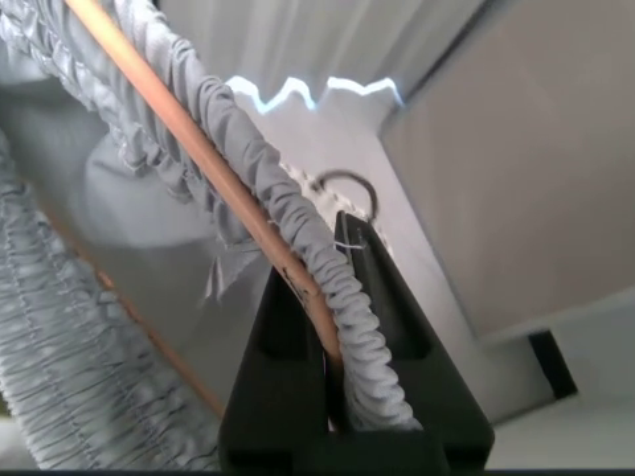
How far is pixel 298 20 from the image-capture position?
1.240 metres

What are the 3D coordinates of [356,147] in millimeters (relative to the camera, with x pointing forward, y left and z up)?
(1615, -145, 340)

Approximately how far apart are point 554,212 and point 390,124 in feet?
2.279

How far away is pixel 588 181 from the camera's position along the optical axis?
1.030 metres

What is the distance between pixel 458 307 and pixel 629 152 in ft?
2.149

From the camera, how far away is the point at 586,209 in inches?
40.99

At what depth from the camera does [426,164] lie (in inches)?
57.86

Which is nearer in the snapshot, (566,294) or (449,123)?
(566,294)

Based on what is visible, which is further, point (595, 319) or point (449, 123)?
point (449, 123)

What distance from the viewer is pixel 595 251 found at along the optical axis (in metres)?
1.036

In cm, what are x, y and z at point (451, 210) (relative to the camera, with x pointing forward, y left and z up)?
(140.1, -43.0, 8.7)

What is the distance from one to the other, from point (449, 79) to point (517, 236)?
0.525 m

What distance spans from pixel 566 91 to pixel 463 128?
0.315 m

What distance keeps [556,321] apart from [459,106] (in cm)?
67.3

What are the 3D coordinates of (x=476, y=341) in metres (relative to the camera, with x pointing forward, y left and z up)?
(1.381, -0.504, -0.329)

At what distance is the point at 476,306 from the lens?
1.358 metres

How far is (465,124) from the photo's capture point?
4.311 feet

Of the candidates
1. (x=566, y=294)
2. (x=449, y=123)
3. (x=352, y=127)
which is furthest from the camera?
(x=352, y=127)

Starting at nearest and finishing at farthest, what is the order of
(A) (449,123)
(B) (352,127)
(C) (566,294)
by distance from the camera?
(C) (566,294) → (A) (449,123) → (B) (352,127)

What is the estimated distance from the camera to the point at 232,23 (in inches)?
46.19

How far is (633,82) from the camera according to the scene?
3.043 ft

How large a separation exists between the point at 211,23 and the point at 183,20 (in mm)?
77
